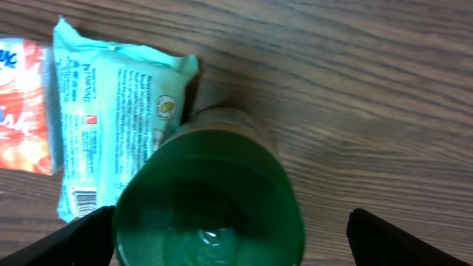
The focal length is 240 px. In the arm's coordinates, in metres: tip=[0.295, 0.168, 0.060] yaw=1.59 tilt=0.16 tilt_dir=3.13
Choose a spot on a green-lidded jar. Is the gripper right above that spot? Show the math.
Green-lidded jar: at (208, 213)
Going straight down, the gripper lands at: (233, 220)
Gap right in the image ≈ -0.008 m
Gap up in the image ≈ 0.013 m
Image right, in the arm's axes = (cos(yaw), sin(yaw)) = (cos(1.59), sin(1.59)) = (-0.019, 1.000)
Image up, in the arm's axes = (-sin(yaw), cos(yaw)) = (-1.000, -0.019)
Move = gap right * image right + gap up * image up = -0.008 * (-0.019, 1.000) + 0.013 * (-1.000, -0.019) = (-0.013, -0.008) m
Goal = tip + move = (0.295, 0.168) + (-0.013, -0.008) = (0.282, 0.160) m
Distance to move = sqrt((-0.013)^2 + (-0.008)^2) = 0.015 m
Lined up (within 0.02 m)? 0.015 < 0.02, so yes
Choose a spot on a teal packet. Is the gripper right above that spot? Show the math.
Teal packet: at (122, 80)
Going straight down, the gripper lands at: (233, 220)
Gap right in the image ≈ -0.057 m
Gap up in the image ≈ 0.052 m
Image right, in the arm's axes = (cos(yaw), sin(yaw)) = (cos(1.59), sin(1.59)) = (-0.019, 1.000)
Image up, in the arm's axes = (-sin(yaw), cos(yaw)) = (-1.000, -0.019)
Move = gap right * image right + gap up * image up = -0.057 * (-0.019, 1.000) + 0.052 * (-1.000, -0.019) = (-0.051, -0.058) m
Goal = tip + move = (0.295, 0.168) + (-0.051, -0.058) = (0.244, 0.110) m
Distance to move = sqrt((-0.051)^2 + (-0.058)^2) = 0.077 m
Lined up (within 0.02 m)? 0.077 >= 0.02, so no
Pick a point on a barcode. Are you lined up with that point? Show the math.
Barcode: at (84, 198)
Going straight down, the gripper lands at: (233, 220)
Gap right in the image ≈ -0.092 m
Gap up in the image ≈ -0.019 m (measured parallel to the ground, though from here the point appears above the landing spot)
Image right, in the arm's axes = (cos(yaw), sin(yaw)) = (cos(1.59), sin(1.59)) = (-0.019, 1.000)
Image up, in the arm's axes = (-sin(yaw), cos(yaw)) = (-1.000, -0.019)
Move = gap right * image right + gap up * image up = -0.092 * (-0.019, 1.000) + (-0.019) * (-1.000, -0.019) = (0.021, -0.092) m
Goal = tip + move = (0.295, 0.168) + (0.021, -0.092) = (0.316, 0.076) m
Distance to move = sqrt(0.021^2 + (-0.092)^2) = 0.094 m
Lined up (within 0.02 m)? 0.094 >= 0.02, so no
